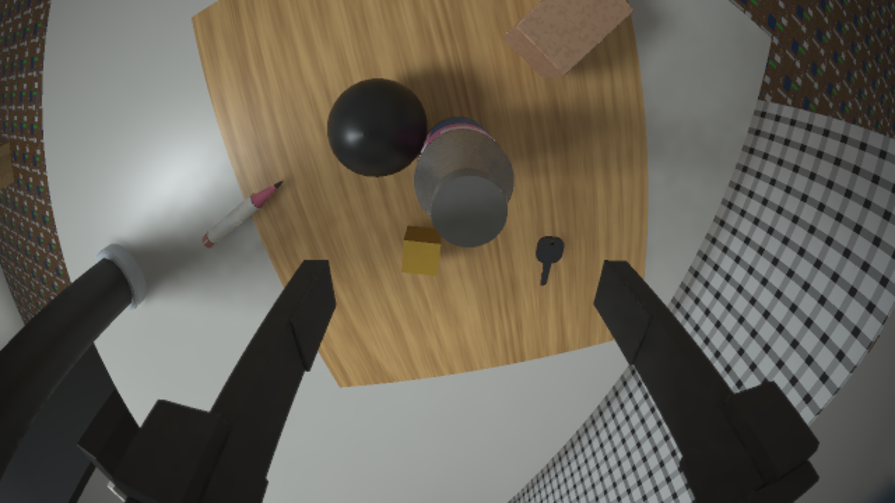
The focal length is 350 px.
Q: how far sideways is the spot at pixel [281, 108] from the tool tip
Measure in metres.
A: 0.138m left
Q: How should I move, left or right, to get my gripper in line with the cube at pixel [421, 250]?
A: left
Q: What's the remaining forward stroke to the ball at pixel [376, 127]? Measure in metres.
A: roughly 0.103m
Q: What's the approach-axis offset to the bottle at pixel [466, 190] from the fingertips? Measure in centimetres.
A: roughly 2.8cm
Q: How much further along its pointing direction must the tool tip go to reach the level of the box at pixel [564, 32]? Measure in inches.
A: roughly 4.5in
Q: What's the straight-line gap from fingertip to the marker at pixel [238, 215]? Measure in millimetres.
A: roughly 248mm
